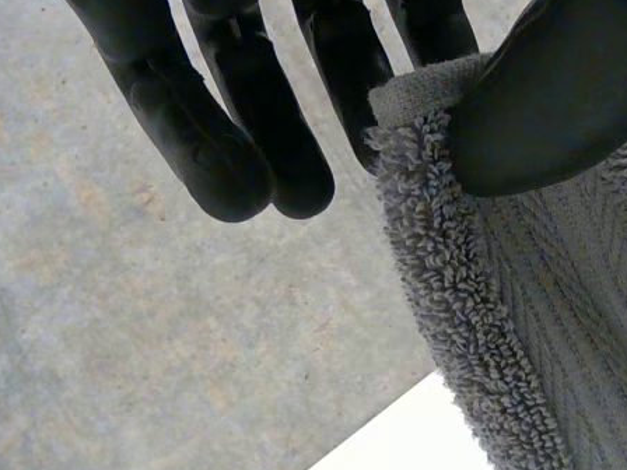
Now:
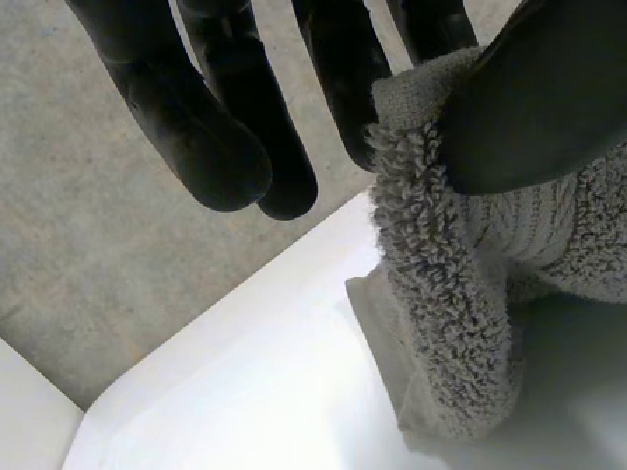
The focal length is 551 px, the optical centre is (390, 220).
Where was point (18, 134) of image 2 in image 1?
[88, 354]
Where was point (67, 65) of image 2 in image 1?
[139, 293]
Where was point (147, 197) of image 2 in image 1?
[192, 412]
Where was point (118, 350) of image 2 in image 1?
out of view
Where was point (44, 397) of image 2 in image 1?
out of view
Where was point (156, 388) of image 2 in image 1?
out of view
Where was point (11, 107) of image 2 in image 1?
[86, 330]
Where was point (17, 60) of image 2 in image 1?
[98, 291]
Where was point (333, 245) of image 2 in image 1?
[364, 468]
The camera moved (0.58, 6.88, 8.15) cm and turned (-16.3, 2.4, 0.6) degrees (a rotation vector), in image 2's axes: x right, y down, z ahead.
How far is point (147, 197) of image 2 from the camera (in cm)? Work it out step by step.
Same point in image 1: (192, 412)
Lens distortion: small
With the camera's turn undone = (192, 412) rotated by (16.3, -2.4, -0.6) degrees = (178, 252)
Disparity in y = 252 − 197 = 55 px
Pixels from centre = 252 − 220 = 32 px
Depth = (focal length × move down − pixels from centre × move ahead) ÷ disparity = (551 × 6.88 − 32 × 8.15) ÷ 55 = (3790.88 − 260.8) ÷ 55 = 3530.08 ÷ 55 = 64.2 cm
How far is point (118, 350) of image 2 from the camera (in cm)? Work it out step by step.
Same point in image 1: out of view, so can't triangulate
Depth by eye ≈ 65.8 cm
